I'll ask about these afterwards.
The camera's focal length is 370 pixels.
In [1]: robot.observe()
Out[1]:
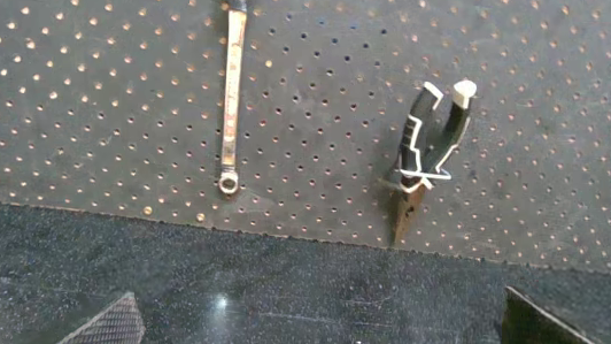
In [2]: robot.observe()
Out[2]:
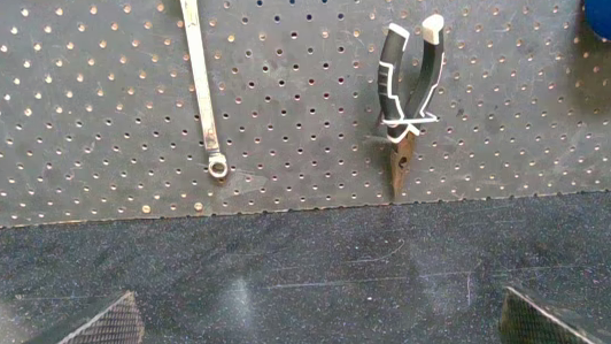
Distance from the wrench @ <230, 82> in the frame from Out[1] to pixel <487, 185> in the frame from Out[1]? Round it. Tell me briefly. My estimate is 26 cm.
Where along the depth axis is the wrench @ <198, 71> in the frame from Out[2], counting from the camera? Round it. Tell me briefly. Roughly 31 cm.
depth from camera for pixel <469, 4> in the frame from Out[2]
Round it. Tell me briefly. Roughly 30 cm from the viewpoint.
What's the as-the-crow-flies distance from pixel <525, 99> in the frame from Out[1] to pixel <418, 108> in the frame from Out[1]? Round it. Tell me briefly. ~12 cm
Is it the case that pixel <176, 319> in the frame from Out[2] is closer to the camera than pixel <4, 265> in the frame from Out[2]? Yes.
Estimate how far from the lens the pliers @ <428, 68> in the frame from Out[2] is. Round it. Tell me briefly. The camera is 29 cm from the pliers @ <428, 68> in the frame from Out[2].
